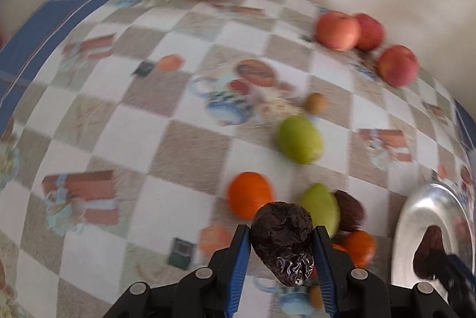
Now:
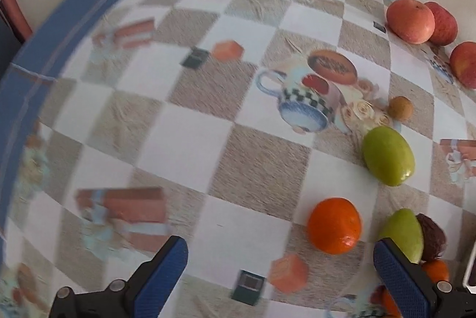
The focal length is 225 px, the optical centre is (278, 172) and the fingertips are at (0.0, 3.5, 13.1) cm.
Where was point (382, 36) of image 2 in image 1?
[307, 46]
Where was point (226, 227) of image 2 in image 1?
[162, 201]
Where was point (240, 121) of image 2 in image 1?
[176, 117]
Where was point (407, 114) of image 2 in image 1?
[321, 108]
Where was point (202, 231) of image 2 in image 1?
[143, 205]
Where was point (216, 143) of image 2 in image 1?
[156, 134]
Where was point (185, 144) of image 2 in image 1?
[132, 136]
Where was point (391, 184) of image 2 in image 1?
[301, 163]
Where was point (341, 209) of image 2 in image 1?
[251, 180]
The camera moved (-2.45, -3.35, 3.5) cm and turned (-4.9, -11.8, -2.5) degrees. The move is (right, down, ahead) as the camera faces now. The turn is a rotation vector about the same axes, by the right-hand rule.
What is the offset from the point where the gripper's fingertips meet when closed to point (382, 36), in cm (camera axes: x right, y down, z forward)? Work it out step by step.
Same point in image 1: (307, 46)
Lens distortion: too large to triangulate
Depth ≈ 22.4 cm
Right of the camera ≈ 13.1 cm
Down from the camera ≈ -17.1 cm
From the fingertips = (right, down, depth) − fingertips = (13.1, -17.1, 22.4) − (0.0, 3.5, 13.1) = (13.1, -20.6, 9.3) cm
If I closed now, would that point be between the fingertips? no
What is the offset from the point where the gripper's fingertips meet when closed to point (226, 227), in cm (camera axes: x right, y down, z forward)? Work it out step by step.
Same point in image 1: (162, 201)
Lens distortion: large, but it mostly cancels out here
Corrected for the turn = (162, 201) rotated by (4.9, 11.8, 2.5) degrees = (216, 176)
Shift in y = 176 − 227 = -51 px
Pixels from centre = 176 − 172 = 4 px
Depth = (focal length × move down − pixels from centre × move ahead) ÷ shift = (225 × (-3.35) − 4 × 3.5) ÷ (-51) = (-753.75 − 14) ÷ (-51) = -767.75 ÷ (-51) = 15.1 cm
Right of the camera ≈ -3.6 cm
Down from the camera ≈ 3.9 cm
From the fingertips = (right, down, depth) − fingertips = (-3.6, 3.9, 15.1) − (0.0, 3.5, 13.1) = (-3.6, 0.4, 2.0) cm
If I closed now, would that point be between the fingertips? no
